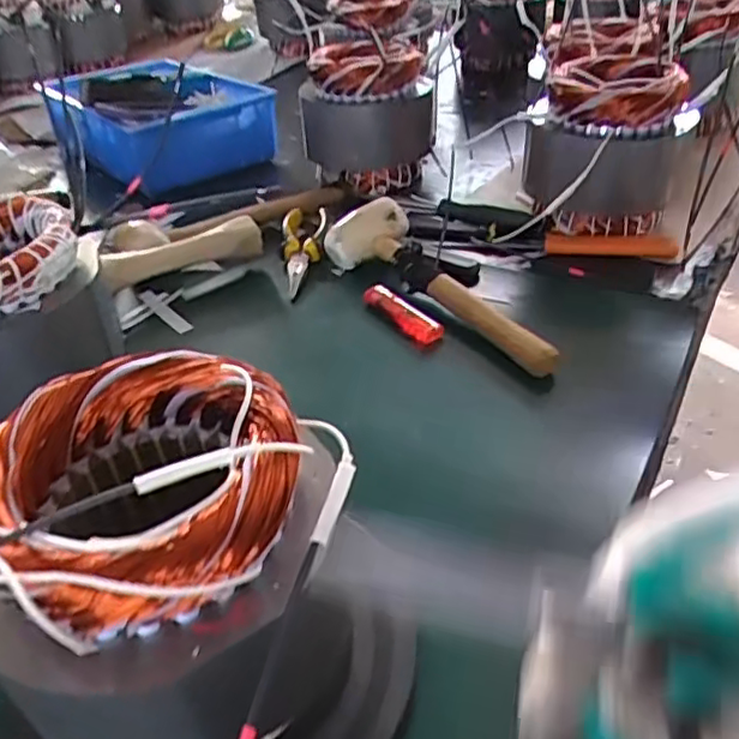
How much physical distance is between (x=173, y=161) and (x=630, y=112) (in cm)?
56.5

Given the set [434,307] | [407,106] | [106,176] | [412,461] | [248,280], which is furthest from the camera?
[106,176]

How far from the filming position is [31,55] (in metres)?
1.29

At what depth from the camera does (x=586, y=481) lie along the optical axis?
0.43 meters

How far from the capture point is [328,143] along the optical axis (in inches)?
34.36

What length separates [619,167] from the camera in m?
0.64

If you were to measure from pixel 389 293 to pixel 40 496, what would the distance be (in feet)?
1.21

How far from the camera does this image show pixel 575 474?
17.05 inches

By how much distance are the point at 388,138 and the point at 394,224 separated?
8.33 inches

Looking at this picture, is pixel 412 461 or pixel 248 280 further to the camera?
pixel 248 280

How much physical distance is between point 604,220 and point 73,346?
48.8 centimetres

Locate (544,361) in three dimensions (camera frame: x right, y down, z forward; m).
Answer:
(0.128, -0.006, 0.513)

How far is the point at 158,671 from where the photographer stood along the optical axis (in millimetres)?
236

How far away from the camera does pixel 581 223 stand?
0.69 metres

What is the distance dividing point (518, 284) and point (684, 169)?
9.27 inches

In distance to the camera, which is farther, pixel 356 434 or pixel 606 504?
pixel 356 434

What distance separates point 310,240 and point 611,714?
1.795 feet

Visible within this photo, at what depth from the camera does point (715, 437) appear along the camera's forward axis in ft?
5.21

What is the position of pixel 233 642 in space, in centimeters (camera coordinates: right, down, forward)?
(-4.7, 9.4, 24.1)

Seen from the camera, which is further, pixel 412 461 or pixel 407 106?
pixel 407 106

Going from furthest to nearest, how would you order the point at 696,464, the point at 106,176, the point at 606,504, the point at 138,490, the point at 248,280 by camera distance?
the point at 696,464
the point at 106,176
the point at 248,280
the point at 606,504
the point at 138,490

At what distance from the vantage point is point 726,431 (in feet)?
5.30

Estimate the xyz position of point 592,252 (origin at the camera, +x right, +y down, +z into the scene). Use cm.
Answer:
(21.1, -11.1, 66.5)
